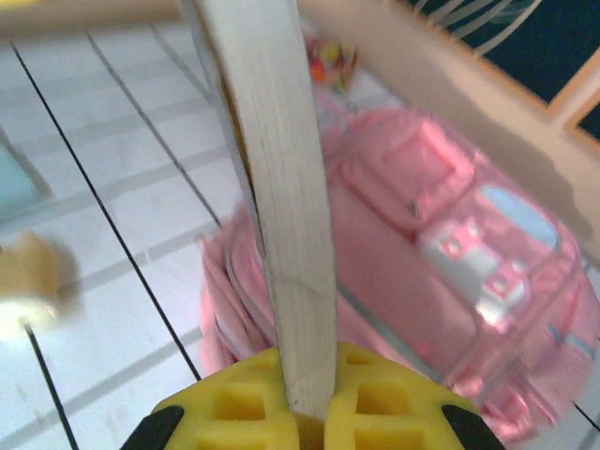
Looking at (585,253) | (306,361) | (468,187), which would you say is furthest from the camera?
(585,253)

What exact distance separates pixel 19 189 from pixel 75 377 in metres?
0.202

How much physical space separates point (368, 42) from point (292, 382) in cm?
73.6

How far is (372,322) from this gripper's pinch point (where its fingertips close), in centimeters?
23.9

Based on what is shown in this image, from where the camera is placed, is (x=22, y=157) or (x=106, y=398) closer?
(x=106, y=398)

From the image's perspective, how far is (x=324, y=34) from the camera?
736mm

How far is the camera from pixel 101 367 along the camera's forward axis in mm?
315

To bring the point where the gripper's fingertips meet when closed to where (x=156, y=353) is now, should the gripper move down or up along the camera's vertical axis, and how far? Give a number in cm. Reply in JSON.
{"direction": "down", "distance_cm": 7.8}

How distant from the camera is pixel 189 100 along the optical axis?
1.761ft

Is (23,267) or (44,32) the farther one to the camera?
(44,32)

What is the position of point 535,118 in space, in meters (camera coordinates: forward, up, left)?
(0.518, 0.156, -0.333)

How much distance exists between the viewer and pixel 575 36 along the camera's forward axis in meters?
0.451

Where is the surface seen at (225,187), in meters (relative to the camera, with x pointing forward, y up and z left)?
(0.456, 0.052, 0.091)

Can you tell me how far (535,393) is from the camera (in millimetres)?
344

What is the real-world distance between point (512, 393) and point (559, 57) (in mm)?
419

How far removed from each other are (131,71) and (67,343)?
40.9 centimetres

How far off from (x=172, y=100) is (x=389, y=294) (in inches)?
16.03

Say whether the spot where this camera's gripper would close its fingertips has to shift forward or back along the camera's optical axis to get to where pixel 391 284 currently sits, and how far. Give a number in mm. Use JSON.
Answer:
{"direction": "forward", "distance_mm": 261}

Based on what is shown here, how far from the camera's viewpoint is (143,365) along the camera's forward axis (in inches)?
12.73

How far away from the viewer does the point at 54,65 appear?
525 millimetres

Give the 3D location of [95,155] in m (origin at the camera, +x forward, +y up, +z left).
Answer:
(0.446, 0.090, 0.248)

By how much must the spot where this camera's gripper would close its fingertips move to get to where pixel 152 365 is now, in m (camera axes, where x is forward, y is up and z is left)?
(0.232, -0.086, 0.132)

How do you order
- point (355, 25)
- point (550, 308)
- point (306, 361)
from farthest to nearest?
point (355, 25), point (550, 308), point (306, 361)

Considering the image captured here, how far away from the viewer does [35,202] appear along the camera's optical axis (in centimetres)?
38.4

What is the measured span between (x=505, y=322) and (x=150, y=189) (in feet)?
1.337

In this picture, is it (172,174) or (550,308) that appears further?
(172,174)

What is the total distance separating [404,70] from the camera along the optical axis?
649 millimetres
